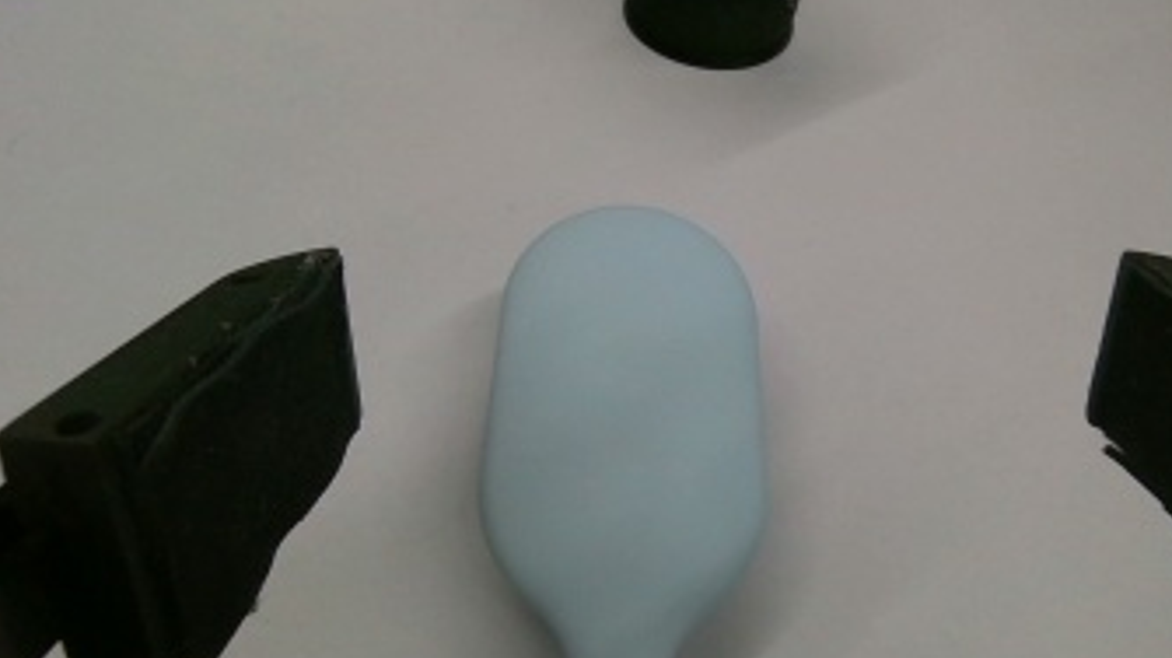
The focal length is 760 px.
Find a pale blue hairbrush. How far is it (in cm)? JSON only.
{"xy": [620, 418], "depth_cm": 19.2}
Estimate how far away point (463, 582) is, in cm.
20.0
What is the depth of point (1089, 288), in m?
0.293
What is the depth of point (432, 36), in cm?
33.9
